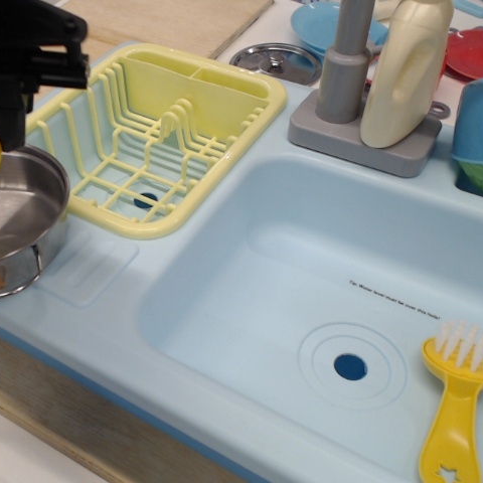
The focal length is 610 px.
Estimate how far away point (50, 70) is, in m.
0.236
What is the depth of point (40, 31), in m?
0.221
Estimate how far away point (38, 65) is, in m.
0.237
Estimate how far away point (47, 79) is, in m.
0.241
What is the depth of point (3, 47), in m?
0.231
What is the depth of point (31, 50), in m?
0.240
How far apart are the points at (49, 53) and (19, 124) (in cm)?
3.2
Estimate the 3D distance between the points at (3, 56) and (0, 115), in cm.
2.6
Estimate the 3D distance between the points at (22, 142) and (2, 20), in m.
0.059
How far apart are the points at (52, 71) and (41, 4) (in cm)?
2.4
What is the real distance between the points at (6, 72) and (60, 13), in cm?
3.0
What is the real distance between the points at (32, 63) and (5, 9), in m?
0.022
